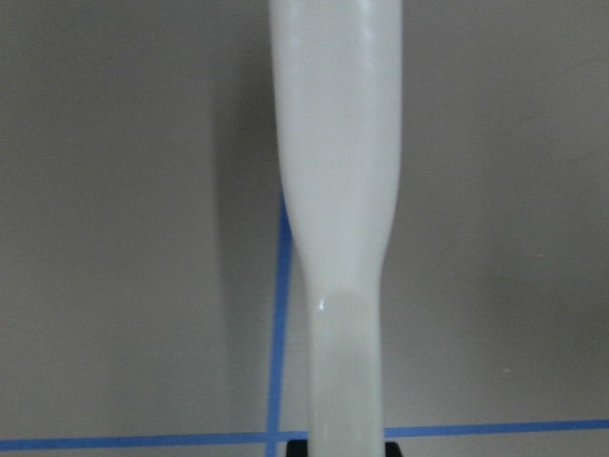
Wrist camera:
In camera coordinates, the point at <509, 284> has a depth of 34.8 cm.
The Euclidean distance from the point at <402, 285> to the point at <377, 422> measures 21.2 cm.
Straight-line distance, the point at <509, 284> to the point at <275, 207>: 19.6 cm.
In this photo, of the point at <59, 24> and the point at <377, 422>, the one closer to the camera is the point at <377, 422>.
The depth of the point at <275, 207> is 30.9 cm.
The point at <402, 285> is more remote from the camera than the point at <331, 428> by 21.0 cm.
